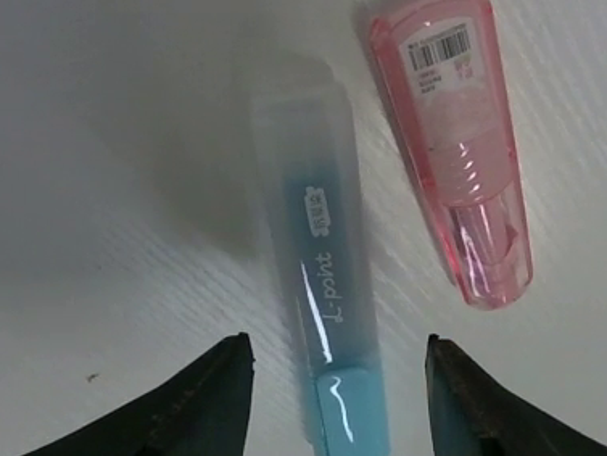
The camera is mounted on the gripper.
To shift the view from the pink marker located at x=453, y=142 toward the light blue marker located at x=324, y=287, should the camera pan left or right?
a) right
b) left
b) left
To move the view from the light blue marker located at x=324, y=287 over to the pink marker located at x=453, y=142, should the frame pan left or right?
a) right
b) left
a) right
